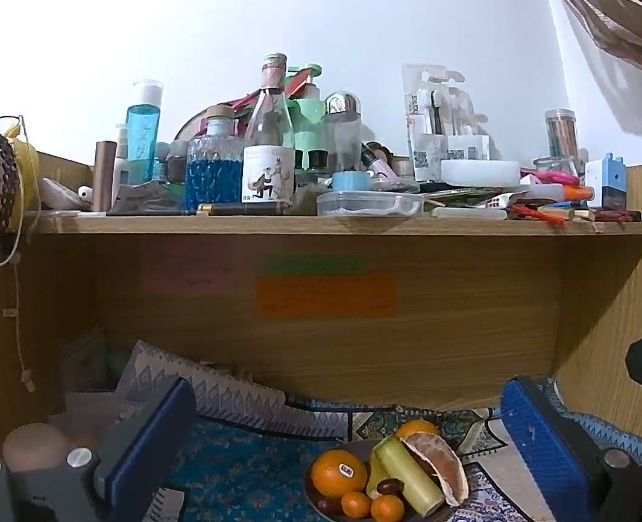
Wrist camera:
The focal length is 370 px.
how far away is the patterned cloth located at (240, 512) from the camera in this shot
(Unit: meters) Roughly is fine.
0.35
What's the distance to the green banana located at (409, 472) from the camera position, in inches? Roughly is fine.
14
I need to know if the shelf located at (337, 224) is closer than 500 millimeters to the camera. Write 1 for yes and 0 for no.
1
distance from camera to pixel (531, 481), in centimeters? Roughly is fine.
36
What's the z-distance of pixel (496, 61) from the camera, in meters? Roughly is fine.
0.53
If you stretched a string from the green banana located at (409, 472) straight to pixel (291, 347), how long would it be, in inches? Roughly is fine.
10
